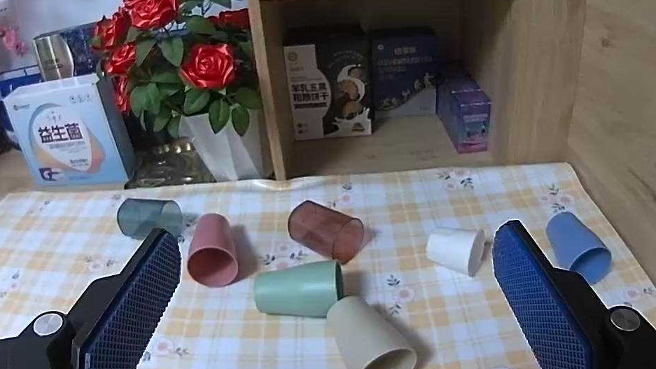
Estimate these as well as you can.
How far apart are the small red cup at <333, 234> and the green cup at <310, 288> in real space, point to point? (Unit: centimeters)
10.2

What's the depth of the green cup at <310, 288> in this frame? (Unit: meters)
0.483

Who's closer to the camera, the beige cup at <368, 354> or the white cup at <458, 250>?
beige cup

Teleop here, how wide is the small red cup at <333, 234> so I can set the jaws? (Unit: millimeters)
65

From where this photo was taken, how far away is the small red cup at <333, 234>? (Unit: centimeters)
57.1

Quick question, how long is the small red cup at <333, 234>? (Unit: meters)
0.112

